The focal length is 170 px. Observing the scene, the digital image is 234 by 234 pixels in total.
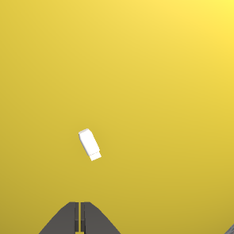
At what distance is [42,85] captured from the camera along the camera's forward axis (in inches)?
7.15

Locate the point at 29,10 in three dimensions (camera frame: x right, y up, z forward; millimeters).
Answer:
(-99, 135, 159)

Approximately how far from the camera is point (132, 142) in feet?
0.716

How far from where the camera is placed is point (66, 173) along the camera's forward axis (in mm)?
209

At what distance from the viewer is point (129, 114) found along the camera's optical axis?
8.27 inches

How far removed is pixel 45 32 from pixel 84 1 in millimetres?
62

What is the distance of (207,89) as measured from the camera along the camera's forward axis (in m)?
0.227

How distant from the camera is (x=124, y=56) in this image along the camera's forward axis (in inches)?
7.65

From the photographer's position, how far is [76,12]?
0.172 meters

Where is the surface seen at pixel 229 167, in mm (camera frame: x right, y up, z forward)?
(225, -92, 273)

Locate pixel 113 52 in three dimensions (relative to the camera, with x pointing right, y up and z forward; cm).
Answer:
(-0.1, 7.7, 19.1)

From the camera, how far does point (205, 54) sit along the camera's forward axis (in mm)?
216

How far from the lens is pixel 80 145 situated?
0.674 feet

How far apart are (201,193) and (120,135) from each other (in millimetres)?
206
